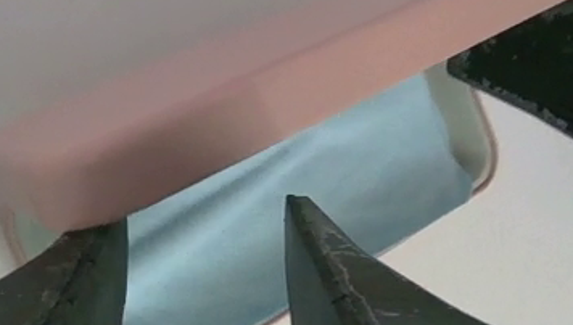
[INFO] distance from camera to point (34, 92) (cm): 18.4
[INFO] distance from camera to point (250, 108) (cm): 13.0
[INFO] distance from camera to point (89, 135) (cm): 12.1
